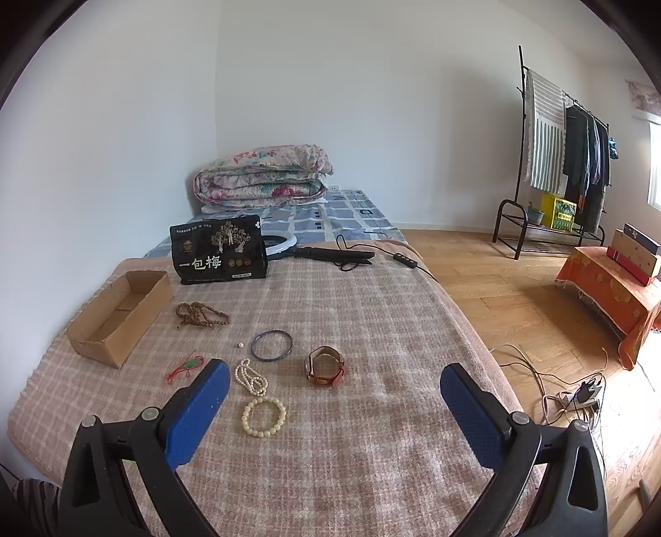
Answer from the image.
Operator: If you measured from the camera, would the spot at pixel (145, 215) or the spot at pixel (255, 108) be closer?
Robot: Between the spot at pixel (145, 215) and the spot at pixel (255, 108), the one more in the foreground is the spot at pixel (145, 215).
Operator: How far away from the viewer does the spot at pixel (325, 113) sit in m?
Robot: Looking through the camera, the spot at pixel (325, 113) is about 1.43 m away.
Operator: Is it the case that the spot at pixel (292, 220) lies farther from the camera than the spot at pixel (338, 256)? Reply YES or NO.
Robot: YES.
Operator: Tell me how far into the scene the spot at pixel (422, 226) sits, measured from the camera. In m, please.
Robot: The camera is separated from the spot at pixel (422, 226) by 1.91 m.
